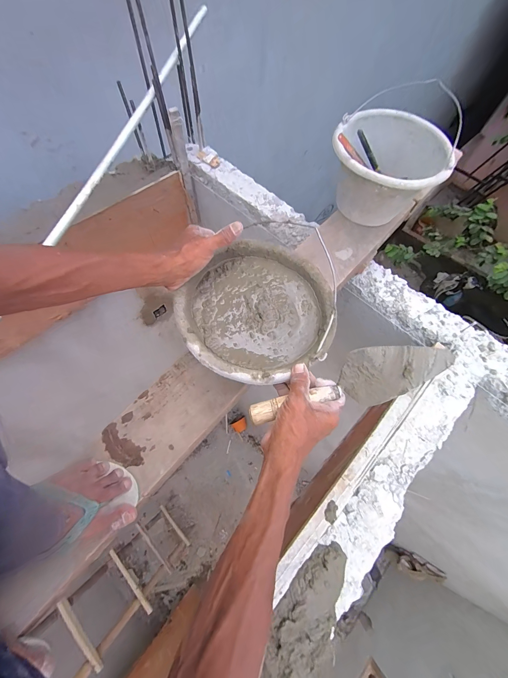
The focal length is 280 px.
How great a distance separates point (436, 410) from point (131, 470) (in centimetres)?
66.8

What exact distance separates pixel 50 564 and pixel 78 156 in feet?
4.916

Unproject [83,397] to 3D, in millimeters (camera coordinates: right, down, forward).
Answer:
(-834, 288, 1390)

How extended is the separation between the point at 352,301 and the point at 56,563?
0.859 meters

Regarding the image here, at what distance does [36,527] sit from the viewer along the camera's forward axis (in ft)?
1.087

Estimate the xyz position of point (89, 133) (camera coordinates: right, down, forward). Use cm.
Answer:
(-70.7, -88.1, 121.6)

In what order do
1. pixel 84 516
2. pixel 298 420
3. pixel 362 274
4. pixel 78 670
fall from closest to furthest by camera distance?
pixel 298 420
pixel 84 516
pixel 362 274
pixel 78 670

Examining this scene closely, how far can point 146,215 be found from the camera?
0.940 meters

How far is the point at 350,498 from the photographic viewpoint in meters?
0.561

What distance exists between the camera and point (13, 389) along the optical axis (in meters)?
1.197

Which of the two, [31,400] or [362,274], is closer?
[362,274]

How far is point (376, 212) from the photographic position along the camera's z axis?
664 mm

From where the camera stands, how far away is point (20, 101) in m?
1.041

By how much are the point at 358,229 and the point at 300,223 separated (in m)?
0.219

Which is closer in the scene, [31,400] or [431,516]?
[31,400]

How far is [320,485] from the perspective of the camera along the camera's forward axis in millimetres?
749

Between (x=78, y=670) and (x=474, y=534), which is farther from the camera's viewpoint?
(x=78, y=670)

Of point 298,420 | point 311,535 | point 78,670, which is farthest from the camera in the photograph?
point 78,670

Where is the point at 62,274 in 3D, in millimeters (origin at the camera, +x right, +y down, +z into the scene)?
(-225, -76, 334)

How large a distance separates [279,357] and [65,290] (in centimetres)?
29.8

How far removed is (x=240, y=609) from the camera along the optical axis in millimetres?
258

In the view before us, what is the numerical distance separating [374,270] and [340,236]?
183 millimetres

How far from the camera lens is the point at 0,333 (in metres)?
0.868
